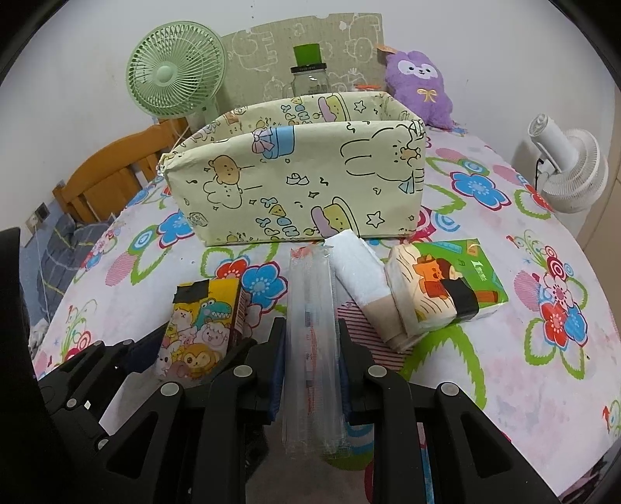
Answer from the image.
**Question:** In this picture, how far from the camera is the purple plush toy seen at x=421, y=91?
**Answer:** 34.3 cm.

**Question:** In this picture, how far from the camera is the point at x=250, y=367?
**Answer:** 7.8 cm.

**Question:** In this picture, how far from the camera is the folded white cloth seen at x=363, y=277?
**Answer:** 15.1 cm.

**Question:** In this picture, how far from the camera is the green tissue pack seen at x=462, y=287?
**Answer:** 11.5 cm.

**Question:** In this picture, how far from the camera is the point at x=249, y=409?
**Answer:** 6.3 cm.

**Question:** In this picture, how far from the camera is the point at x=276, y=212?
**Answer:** 17.6 cm.

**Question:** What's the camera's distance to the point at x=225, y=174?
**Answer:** 15.2 cm.

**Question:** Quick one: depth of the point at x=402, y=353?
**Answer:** 12.6 cm.

